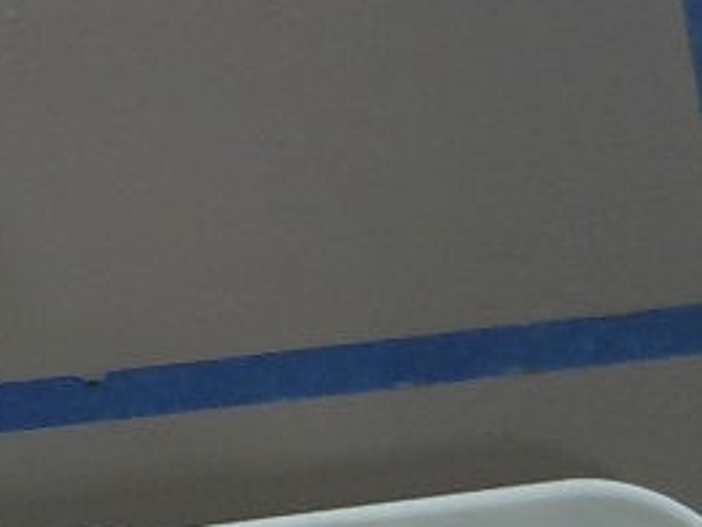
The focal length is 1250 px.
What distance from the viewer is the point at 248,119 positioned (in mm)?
256

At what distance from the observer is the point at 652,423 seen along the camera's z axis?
0.849 feet

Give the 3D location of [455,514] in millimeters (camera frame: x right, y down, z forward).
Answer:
(19, 47, 242)

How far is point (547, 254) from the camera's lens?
10.25 inches

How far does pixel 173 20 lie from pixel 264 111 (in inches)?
1.07

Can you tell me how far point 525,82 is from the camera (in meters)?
0.264

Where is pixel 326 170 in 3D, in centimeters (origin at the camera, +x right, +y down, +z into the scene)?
(-0.5, -1.9, 25.7)

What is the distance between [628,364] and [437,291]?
0.040 metres

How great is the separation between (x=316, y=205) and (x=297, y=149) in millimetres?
12

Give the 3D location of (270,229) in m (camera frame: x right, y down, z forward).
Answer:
(-0.016, -0.007, 0.254)

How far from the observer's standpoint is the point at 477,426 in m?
0.255

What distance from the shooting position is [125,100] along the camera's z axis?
0.254 meters

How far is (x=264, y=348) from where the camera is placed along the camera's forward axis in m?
0.251

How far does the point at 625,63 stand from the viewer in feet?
0.875

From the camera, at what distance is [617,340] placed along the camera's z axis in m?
0.260

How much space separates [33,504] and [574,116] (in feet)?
0.440

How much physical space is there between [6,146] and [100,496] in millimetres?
74

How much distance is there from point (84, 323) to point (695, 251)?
4.85 inches
